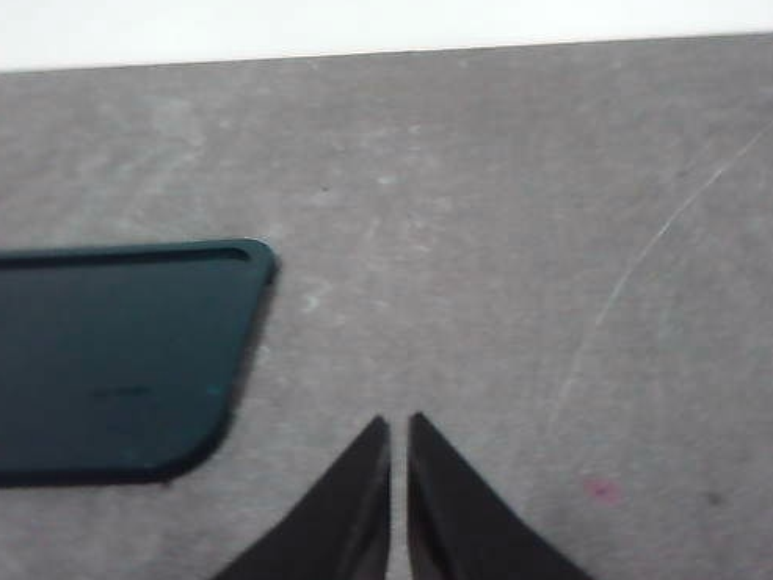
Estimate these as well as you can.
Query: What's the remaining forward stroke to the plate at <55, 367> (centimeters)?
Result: 18.0 centimeters.
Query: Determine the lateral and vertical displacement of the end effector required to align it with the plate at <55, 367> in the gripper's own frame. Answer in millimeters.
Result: Left by 154 millimeters; down by 86 millimeters.
